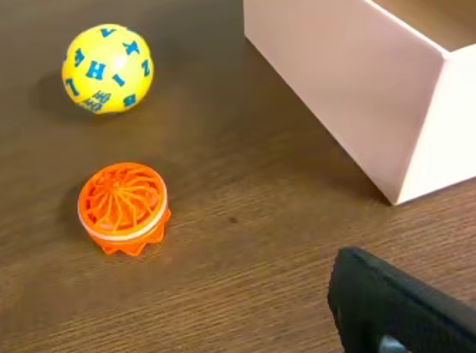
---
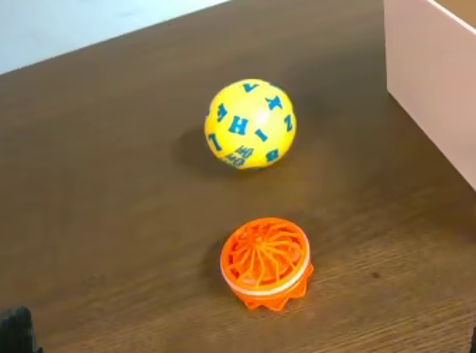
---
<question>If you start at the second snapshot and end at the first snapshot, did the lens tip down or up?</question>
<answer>down</answer>
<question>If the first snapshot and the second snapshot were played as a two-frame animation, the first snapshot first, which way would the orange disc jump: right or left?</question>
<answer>right</answer>
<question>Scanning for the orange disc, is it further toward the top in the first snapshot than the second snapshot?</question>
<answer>yes</answer>
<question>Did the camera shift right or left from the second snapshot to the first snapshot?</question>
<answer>right</answer>
